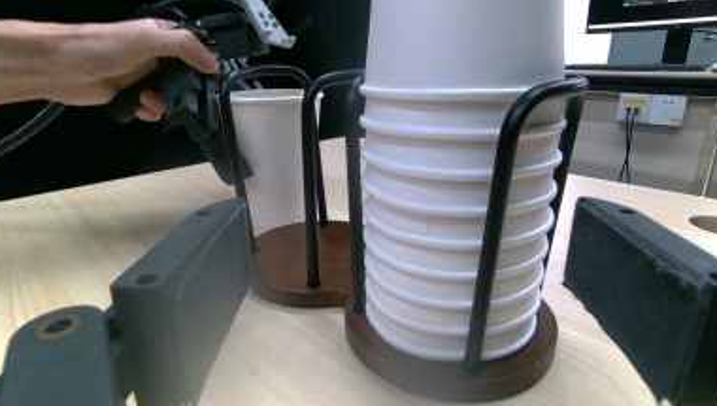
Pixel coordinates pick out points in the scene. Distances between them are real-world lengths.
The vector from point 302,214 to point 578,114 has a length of 0.246 m.
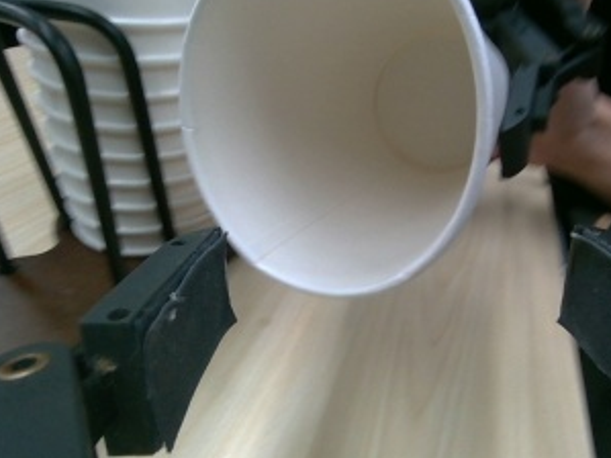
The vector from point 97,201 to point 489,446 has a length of 0.180 m.
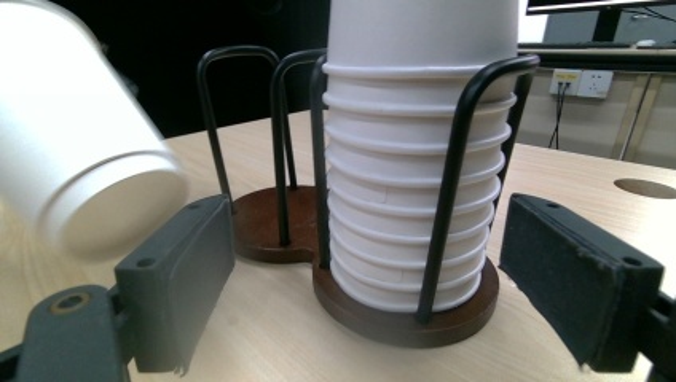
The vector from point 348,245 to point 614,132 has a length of 1.447 m.
